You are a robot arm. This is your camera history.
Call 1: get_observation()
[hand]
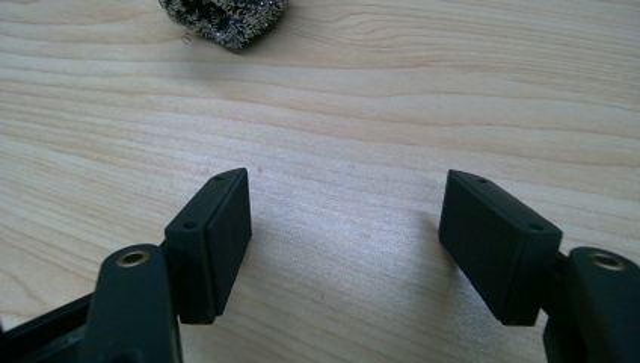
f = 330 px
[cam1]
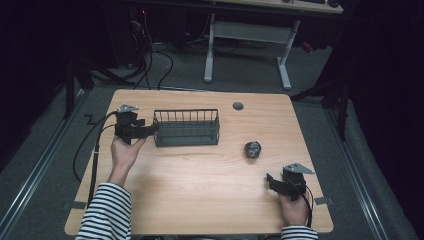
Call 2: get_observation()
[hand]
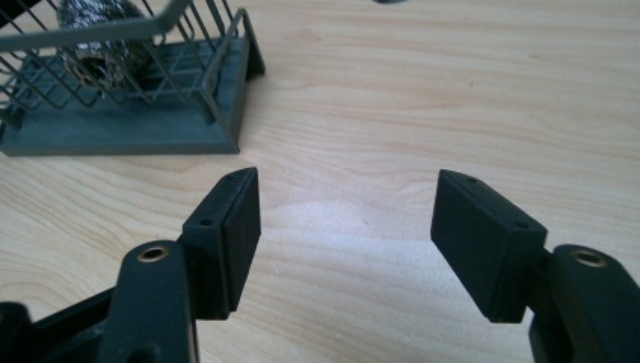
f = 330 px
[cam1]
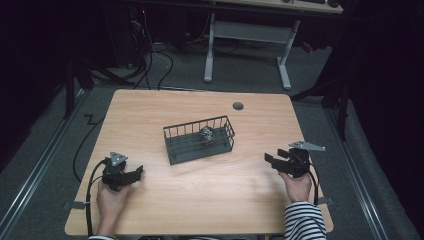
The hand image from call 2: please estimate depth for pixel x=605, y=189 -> It's 17.5cm away.
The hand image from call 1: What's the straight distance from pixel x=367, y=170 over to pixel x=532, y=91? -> Approximately 8.4cm.
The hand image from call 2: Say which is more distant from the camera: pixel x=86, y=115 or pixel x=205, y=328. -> Pixel x=86, y=115 is further away.
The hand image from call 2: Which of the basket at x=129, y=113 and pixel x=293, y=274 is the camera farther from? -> The basket at x=129, y=113 is the farther one.
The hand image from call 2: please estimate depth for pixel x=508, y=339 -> About 14.6cm.
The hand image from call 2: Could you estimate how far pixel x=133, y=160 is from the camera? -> About 25.8cm.
